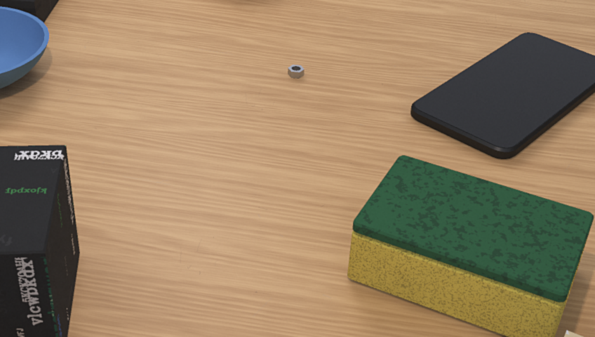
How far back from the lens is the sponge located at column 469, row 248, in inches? 15.8 inches.
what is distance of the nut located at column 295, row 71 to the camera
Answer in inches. 23.2 inches.
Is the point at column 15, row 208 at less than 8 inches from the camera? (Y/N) N.
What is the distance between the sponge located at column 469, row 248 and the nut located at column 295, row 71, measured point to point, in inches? 9.0 inches.
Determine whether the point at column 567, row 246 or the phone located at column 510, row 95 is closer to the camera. The point at column 567, row 246.
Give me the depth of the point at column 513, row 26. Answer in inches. 26.5 inches.
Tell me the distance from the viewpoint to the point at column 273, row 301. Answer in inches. 16.5 inches.
